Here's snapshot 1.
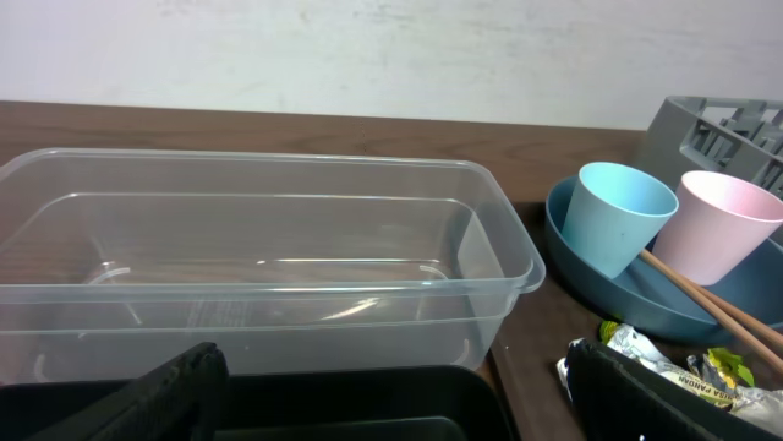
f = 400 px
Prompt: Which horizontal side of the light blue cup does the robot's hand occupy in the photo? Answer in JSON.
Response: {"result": "left"}

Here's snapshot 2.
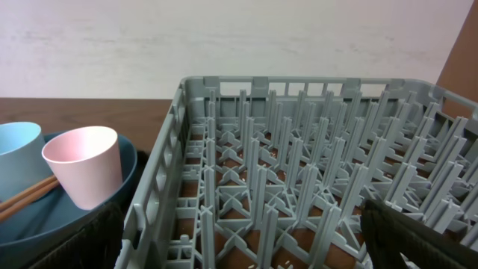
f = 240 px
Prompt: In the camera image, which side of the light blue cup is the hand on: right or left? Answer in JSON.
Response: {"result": "right"}

